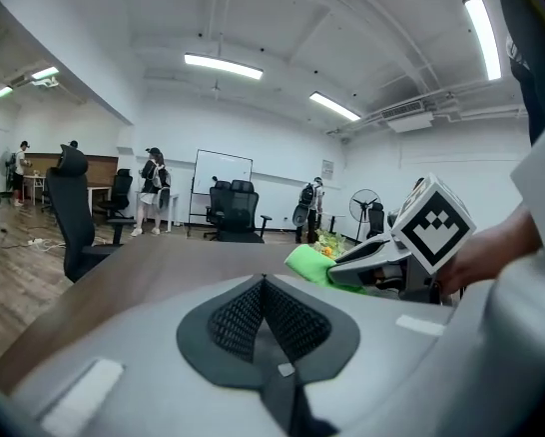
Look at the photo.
Euclidean distance the cloth @ 311,260 to pixel 296,166: 3.85m
the cloth @ 311,260 depth value: 0.24m
pixel 224,84 depth estimate: 2.33m
which farther pixel 296,166 or pixel 363,199: Pixel 296,166
dist pixel 157,204 to pixel 224,84: 2.78m
distance from camera to pixel 157,204: 2.24m
pixel 238,258 ↔ pixel 258,217 distance: 3.11m
